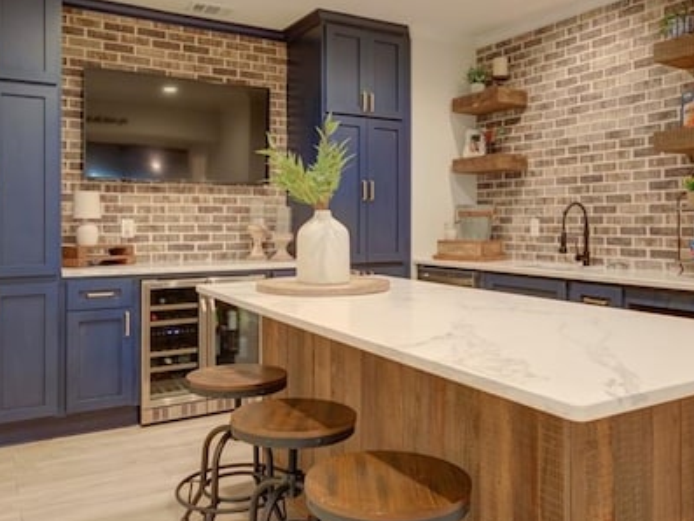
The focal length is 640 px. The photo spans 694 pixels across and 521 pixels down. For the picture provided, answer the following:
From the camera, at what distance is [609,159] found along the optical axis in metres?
4.09

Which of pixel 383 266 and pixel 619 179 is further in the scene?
pixel 383 266

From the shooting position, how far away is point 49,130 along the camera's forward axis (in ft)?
11.9

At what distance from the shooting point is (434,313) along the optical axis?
2019mm

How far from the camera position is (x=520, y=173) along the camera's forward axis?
15.7 ft

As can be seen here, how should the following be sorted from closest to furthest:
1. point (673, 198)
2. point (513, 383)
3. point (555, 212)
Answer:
point (513, 383)
point (673, 198)
point (555, 212)

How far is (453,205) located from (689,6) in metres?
2.22

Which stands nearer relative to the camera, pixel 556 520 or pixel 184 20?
pixel 556 520

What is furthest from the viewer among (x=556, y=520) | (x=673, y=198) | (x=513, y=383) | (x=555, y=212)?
(x=555, y=212)

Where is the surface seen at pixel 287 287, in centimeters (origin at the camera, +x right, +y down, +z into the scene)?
(-23, 10, 250)

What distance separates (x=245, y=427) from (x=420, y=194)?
3239 mm

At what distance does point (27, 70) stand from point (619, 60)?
3571mm

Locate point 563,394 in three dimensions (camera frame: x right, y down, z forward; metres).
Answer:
(0.38, 0.23, 1.11)

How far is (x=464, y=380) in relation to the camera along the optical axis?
4.20ft

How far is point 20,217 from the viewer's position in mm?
3586

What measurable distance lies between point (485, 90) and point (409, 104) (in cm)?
59

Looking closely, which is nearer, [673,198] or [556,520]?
[556,520]

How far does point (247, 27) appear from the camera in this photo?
15.7 ft

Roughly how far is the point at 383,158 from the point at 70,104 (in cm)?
219

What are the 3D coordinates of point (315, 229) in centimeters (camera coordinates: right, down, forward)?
(-12, -13, 259)

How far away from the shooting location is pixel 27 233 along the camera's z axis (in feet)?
11.8

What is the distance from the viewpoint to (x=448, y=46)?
5.04m

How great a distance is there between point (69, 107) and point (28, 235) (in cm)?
109
